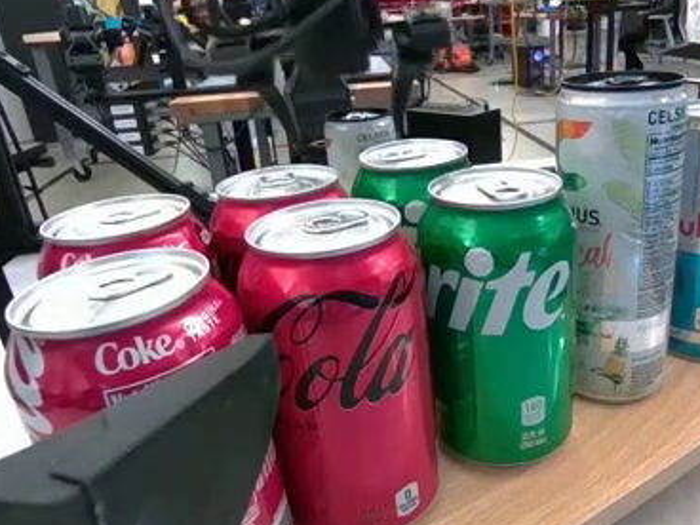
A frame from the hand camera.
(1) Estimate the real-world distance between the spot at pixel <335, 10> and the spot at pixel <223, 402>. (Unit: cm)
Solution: 35.9 cm.
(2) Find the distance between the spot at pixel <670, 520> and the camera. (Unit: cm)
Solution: 27.0 cm.
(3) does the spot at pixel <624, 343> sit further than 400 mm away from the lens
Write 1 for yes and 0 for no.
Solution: 0
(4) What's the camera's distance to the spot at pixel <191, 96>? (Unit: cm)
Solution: 214.0 cm.
